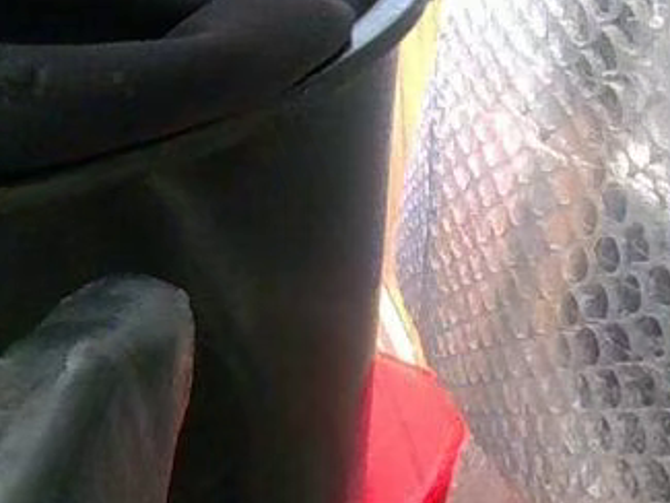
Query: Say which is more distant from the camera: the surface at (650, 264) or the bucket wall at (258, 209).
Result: The bucket wall at (258, 209).
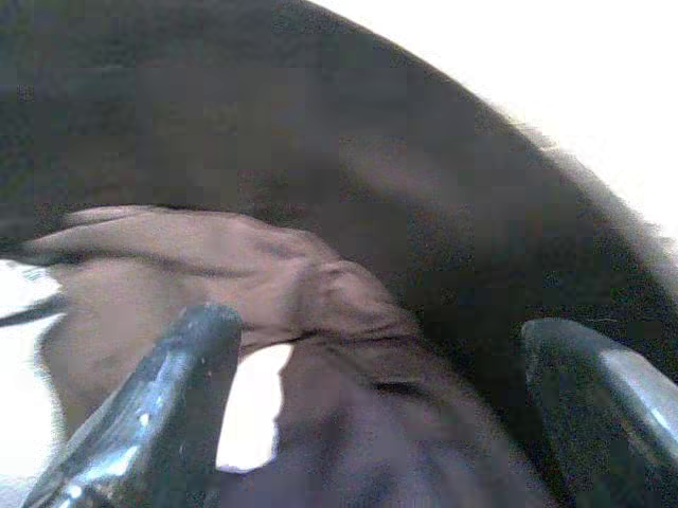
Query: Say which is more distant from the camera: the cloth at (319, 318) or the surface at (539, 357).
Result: The cloth at (319, 318).
